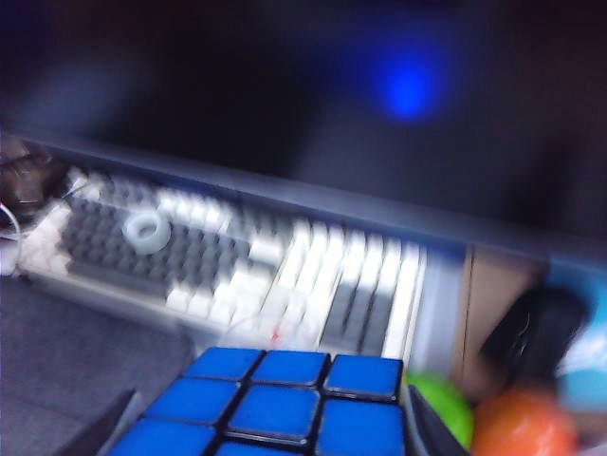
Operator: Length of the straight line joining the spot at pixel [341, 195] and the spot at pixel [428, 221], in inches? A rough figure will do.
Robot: Straight line: 3in.
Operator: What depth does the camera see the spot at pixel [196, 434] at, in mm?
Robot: It's roughly 85mm from the lens.
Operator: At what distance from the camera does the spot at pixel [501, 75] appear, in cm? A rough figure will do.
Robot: It's about 23cm away.
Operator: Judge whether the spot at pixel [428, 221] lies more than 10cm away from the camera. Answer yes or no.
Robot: Yes
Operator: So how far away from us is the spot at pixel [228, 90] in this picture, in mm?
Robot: Somewhere near 288mm.
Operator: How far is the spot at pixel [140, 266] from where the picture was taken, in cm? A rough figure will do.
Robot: About 45cm from the camera.
